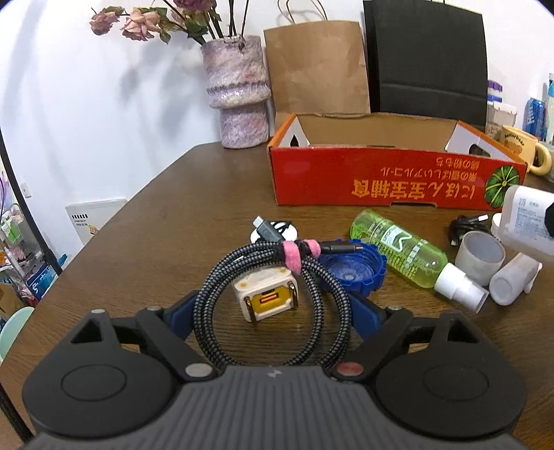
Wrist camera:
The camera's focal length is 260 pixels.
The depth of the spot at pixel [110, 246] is 28.1 centimeters.
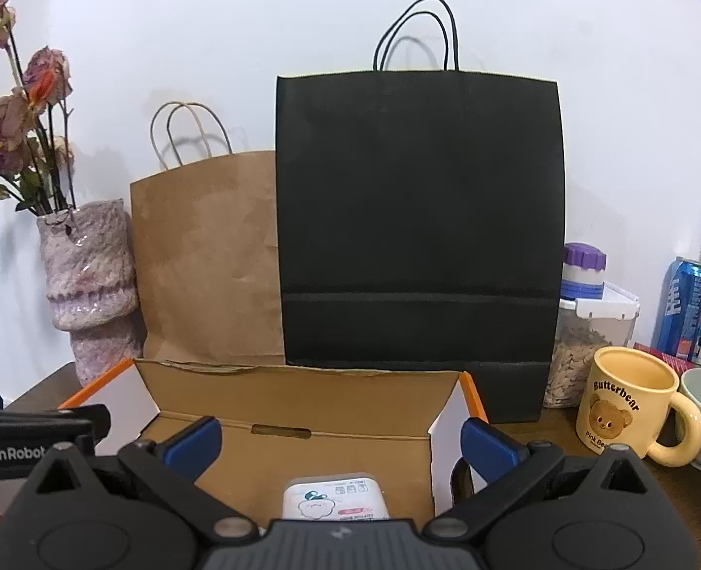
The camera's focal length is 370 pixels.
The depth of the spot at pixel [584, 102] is 35.3 centimeters.
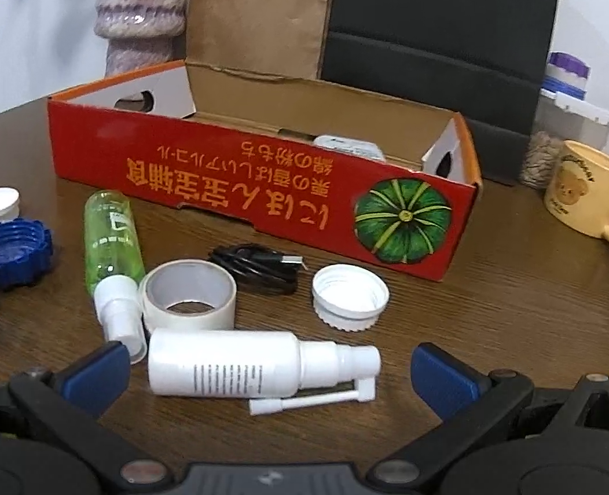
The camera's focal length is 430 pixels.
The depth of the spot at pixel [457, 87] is 44.6 centimeters.
